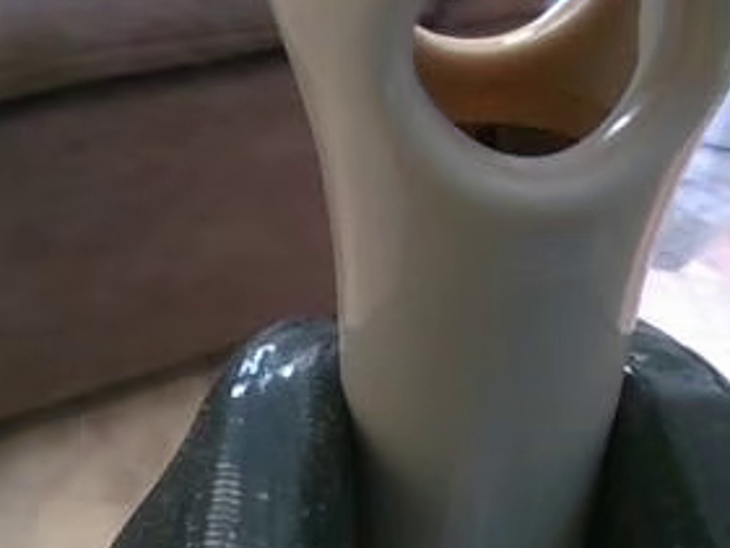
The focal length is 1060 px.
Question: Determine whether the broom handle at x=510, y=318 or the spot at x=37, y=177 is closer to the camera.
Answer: the broom handle at x=510, y=318

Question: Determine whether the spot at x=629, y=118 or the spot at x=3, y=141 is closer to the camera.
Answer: the spot at x=629, y=118

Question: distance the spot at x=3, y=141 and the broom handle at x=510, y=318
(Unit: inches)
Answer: 36.0 inches

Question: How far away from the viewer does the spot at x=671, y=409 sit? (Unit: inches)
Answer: 3.1 inches

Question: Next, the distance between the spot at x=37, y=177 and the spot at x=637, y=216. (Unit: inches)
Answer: 36.9 inches

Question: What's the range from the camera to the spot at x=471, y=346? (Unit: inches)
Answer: 2.7 inches

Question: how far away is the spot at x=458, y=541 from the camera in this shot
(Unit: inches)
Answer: 3.1 inches

